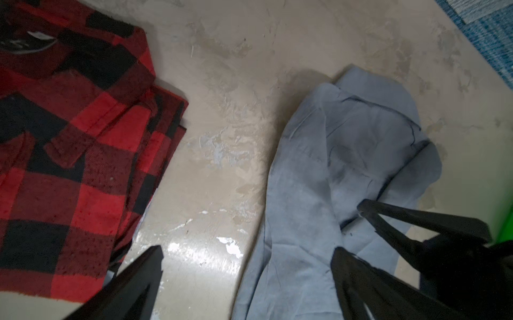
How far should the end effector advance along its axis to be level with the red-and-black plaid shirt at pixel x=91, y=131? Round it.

0.08 m.

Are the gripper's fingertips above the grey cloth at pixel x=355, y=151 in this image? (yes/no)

No.

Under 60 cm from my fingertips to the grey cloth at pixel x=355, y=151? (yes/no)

Yes.

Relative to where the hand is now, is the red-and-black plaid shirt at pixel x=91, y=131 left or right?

Left, no doubt.

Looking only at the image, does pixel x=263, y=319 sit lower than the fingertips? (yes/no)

Yes.

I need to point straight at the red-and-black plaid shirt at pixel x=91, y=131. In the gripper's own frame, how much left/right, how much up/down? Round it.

Move 0.12 m left and 0.04 m up.

